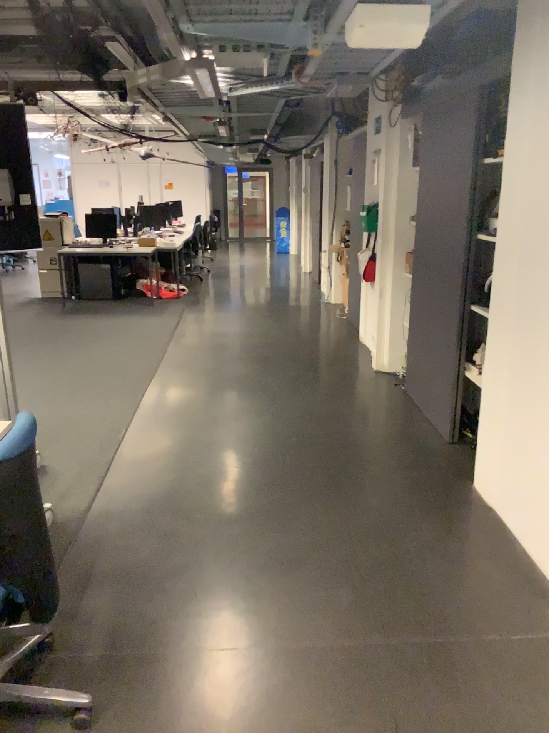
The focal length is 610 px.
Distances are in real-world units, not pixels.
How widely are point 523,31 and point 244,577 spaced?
2510 millimetres

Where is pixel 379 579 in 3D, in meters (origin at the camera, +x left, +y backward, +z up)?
(-0.42, -2.46, -0.85)

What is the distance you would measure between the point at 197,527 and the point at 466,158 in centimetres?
238

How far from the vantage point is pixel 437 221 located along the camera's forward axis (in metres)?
3.94

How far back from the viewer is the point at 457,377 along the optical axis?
11.8 feet

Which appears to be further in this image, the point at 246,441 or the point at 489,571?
the point at 246,441

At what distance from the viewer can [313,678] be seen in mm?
1989

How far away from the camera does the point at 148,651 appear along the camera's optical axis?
209 cm

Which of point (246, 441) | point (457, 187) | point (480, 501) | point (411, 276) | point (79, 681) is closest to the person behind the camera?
point (79, 681)

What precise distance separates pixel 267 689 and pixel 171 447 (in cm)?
196

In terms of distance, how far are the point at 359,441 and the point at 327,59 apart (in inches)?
84.5

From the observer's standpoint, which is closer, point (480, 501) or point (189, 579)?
point (189, 579)

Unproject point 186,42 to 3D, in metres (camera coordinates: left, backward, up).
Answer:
(0.41, -2.84, 1.51)

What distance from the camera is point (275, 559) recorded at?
2.61 meters

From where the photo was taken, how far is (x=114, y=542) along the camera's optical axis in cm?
273

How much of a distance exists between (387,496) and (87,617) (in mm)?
1558

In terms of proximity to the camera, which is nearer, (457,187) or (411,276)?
(457,187)

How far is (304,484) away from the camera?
3263 millimetres

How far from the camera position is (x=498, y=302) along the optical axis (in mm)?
2781

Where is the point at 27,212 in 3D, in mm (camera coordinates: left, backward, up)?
(1132, -2797, 703)

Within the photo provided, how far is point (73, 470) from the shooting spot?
3404mm

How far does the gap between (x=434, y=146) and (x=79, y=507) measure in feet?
9.90

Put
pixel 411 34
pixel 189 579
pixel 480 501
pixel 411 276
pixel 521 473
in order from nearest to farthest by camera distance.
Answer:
pixel 411 34, pixel 189 579, pixel 521 473, pixel 480 501, pixel 411 276
